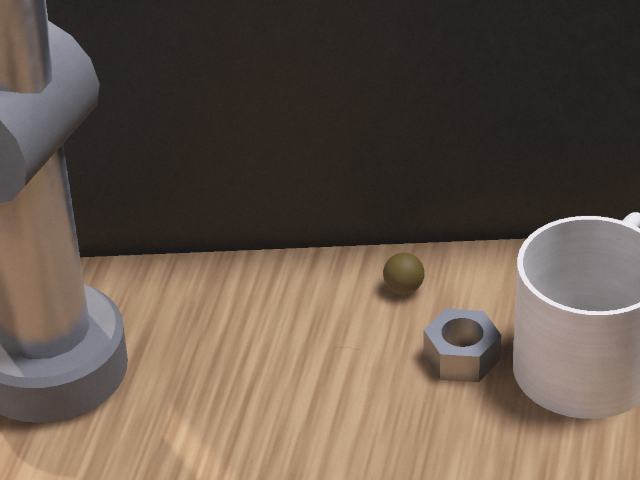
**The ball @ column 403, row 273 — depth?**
44.9 inches

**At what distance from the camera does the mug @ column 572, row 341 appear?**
40.8 inches

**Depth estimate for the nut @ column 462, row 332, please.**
43.9 inches

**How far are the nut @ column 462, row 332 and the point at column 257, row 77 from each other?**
7.5 inches

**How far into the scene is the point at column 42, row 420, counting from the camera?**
42.4 inches

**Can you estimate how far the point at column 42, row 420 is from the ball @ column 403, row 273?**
9.0 inches

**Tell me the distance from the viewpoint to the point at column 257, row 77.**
43.6 inches

